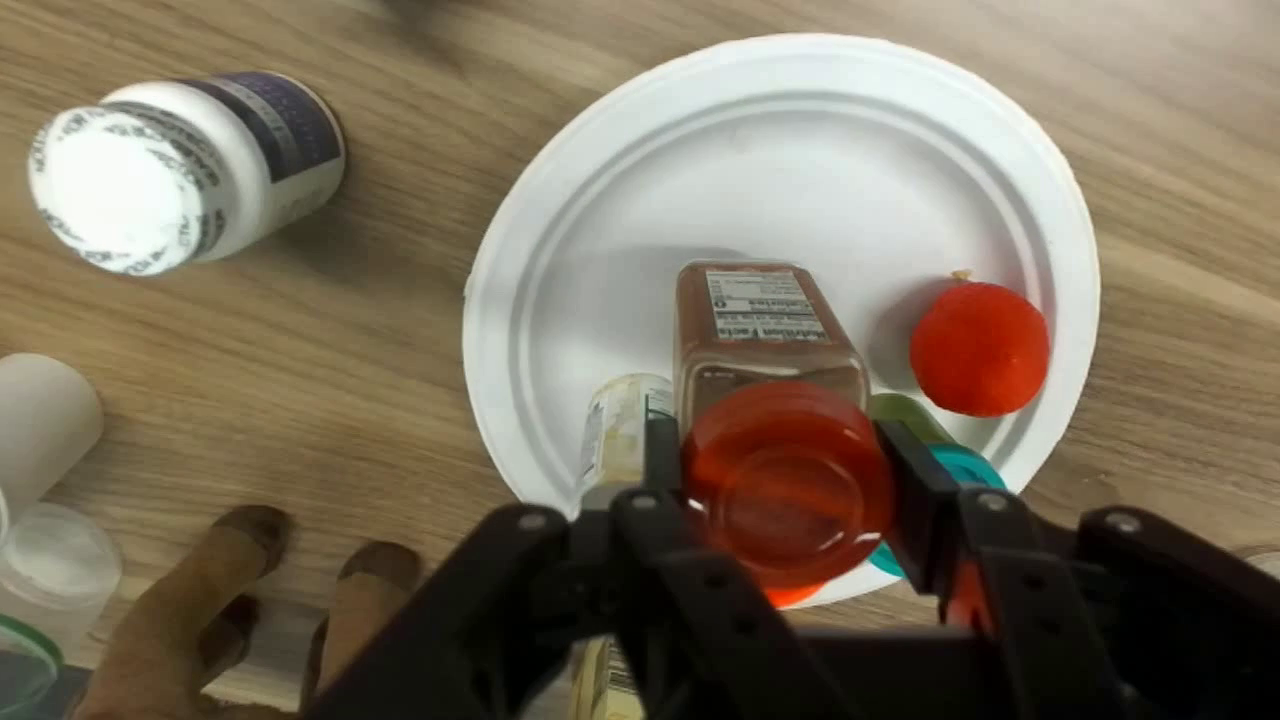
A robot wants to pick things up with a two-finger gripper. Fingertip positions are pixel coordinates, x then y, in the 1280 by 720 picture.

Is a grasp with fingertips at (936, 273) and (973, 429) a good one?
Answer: Yes

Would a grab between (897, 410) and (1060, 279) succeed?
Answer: Yes

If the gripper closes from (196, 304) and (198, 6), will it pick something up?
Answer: Yes

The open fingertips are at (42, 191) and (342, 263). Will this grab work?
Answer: Yes

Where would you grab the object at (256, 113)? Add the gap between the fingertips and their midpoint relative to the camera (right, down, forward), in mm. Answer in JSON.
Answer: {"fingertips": [[128, 39], [255, 284]], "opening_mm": 67, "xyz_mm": [-121, -52, 198]}

